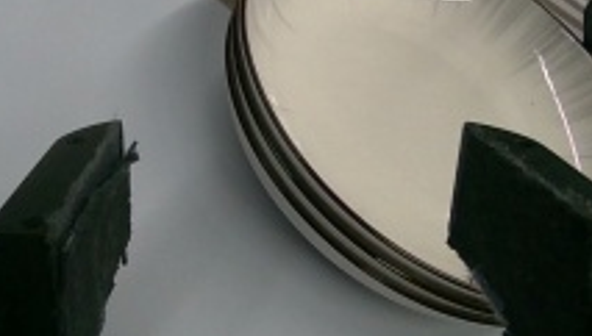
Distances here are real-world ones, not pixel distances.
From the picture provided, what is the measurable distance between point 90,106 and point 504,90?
0.193 m

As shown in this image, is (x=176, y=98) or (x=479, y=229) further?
(x=176, y=98)

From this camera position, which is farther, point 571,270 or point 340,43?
point 340,43

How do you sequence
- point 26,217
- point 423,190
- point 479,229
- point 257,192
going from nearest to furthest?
1. point 26,217
2. point 479,229
3. point 257,192
4. point 423,190

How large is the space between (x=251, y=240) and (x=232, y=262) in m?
0.012

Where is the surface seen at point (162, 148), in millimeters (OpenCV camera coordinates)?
(-50, -7, 222)

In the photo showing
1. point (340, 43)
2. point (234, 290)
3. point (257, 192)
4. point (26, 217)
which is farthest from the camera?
point (340, 43)

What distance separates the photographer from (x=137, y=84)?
233 mm

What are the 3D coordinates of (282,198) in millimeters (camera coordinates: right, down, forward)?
(-5, 10, 195)

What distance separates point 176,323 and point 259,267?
0.037 m

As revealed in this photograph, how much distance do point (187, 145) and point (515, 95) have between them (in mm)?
162

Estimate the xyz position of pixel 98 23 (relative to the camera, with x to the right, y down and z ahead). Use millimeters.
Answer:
(-82, -60, 241)

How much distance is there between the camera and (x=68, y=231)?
72 millimetres

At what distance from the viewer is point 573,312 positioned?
3.06 inches

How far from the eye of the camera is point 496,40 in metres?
0.300

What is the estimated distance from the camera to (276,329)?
204 millimetres

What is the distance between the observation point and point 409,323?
228mm

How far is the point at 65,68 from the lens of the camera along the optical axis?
0.223 m

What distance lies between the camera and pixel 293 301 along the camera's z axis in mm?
212

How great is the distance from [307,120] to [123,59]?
0.256 feet

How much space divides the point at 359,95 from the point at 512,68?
0.084 m

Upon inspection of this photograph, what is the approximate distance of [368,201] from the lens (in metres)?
0.231
